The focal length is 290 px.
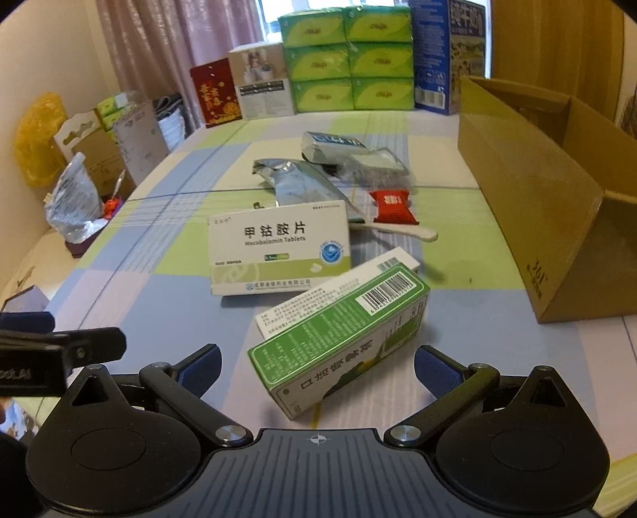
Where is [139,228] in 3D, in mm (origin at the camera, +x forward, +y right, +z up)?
(385, -265, 71)

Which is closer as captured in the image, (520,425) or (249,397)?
(520,425)

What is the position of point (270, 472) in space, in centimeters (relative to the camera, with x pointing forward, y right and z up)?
(4.6, -0.9, -3.6)

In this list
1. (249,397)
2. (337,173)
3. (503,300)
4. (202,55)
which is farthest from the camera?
(202,55)

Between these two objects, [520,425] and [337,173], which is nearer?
[520,425]

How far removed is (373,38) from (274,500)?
652 millimetres

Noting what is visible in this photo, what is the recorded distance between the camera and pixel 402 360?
203 mm

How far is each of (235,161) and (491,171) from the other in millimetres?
400

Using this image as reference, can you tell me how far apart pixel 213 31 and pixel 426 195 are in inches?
61.22

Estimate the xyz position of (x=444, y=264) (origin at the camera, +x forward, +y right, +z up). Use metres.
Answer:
(0.261, 0.118, 0.011)

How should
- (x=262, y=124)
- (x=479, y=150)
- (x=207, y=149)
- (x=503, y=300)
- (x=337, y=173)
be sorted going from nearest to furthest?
(x=503, y=300), (x=479, y=150), (x=337, y=173), (x=207, y=149), (x=262, y=124)

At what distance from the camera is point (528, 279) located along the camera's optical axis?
8.57 inches

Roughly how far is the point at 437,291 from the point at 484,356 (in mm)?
71

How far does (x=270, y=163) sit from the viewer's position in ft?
1.108

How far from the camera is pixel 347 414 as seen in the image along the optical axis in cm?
18.1

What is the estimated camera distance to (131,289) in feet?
0.968

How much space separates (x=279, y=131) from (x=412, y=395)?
0.534 meters

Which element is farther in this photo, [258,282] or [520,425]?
[258,282]

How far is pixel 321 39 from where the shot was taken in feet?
1.503

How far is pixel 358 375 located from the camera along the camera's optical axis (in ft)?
0.638

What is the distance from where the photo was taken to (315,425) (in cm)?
17.8

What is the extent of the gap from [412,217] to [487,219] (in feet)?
0.319

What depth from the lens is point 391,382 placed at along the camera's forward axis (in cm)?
19.2
